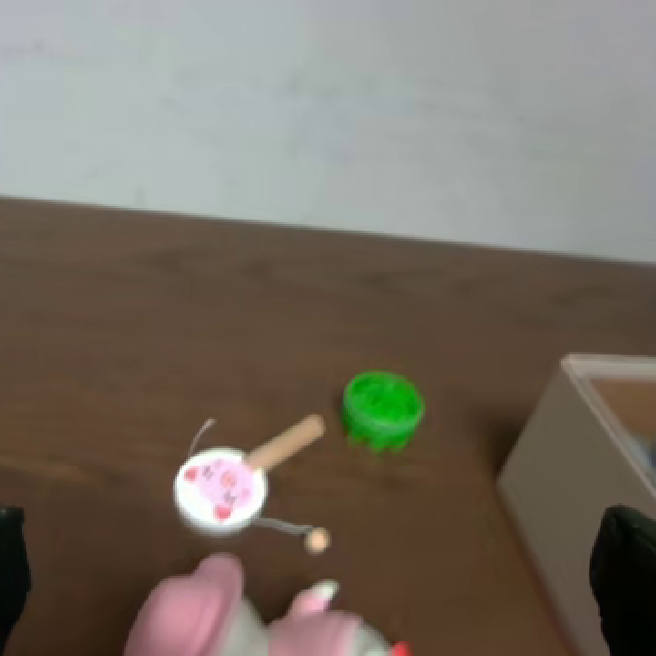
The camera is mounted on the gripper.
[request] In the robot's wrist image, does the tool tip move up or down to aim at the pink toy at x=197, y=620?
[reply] Down.
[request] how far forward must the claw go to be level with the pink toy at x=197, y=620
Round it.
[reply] 3in.
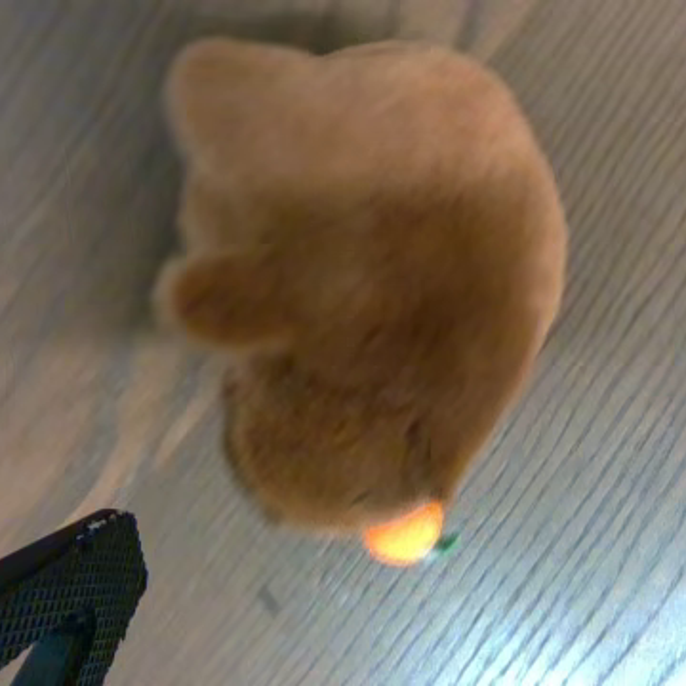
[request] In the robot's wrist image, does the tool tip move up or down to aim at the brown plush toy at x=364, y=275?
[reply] Up.
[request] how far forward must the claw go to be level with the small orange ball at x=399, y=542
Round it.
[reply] 2in.
